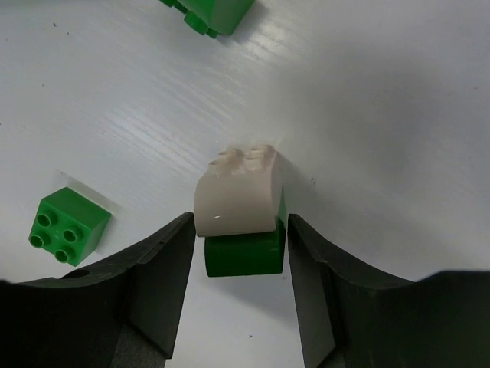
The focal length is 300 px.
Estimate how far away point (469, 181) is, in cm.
14.1
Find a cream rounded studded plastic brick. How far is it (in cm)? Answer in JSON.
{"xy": [237, 197], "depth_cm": 11.9}
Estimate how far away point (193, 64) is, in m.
0.141
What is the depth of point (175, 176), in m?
0.163
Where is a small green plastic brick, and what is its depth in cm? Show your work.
Location: (69, 226)
Edges: (51, 253), (84, 197)
Apparent span = sqrt((84 - 51)**2 + (253 - 197)**2) = 65 px
True span ~ 3.6 cm
Depth = focal length * true span / apparent span = 300 * 3.6 / 65 = 16.6 cm
